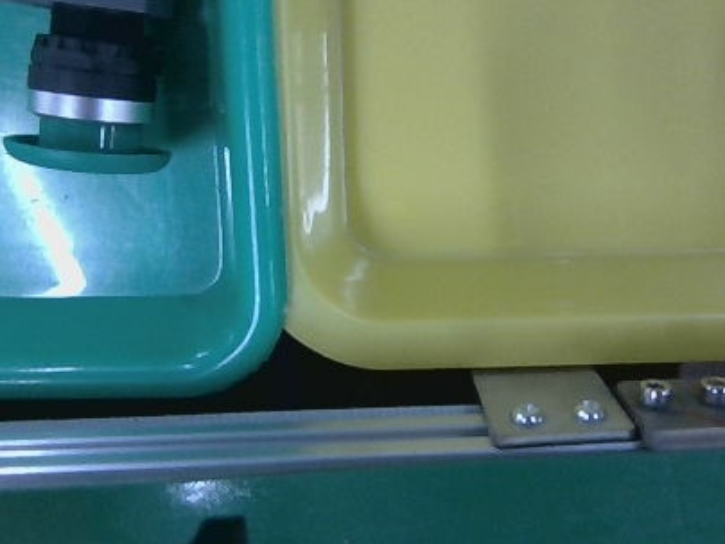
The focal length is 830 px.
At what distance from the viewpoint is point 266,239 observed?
0.21 meters

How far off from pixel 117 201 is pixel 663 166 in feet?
0.51

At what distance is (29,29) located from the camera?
22.6 centimetres

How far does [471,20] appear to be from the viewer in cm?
22.4

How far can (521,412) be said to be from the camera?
0.20m

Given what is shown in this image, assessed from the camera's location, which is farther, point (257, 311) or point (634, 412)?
point (257, 311)

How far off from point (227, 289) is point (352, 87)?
66 mm

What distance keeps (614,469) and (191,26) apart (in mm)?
159

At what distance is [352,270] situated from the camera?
9.20 inches

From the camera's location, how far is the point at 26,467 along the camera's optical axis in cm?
19.4

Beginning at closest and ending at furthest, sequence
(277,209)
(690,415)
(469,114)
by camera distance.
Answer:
(690,415), (277,209), (469,114)

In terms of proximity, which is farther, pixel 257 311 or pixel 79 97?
pixel 257 311

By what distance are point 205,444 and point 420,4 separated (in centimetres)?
12.6

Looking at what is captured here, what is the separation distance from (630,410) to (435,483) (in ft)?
0.17

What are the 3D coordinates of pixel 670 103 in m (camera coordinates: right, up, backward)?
(0.087, 0.048, -0.230)

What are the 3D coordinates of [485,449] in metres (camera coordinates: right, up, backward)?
(0.028, -0.040, -0.191)

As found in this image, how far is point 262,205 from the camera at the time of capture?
0.691 ft

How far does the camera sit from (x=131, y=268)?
24.3cm

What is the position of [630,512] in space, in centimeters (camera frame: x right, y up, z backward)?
(7.0, -6.2, -21.5)

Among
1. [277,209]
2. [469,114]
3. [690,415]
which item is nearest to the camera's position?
[690,415]

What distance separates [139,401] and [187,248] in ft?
0.14

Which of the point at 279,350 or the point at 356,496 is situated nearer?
the point at 356,496

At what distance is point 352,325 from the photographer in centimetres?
22.1
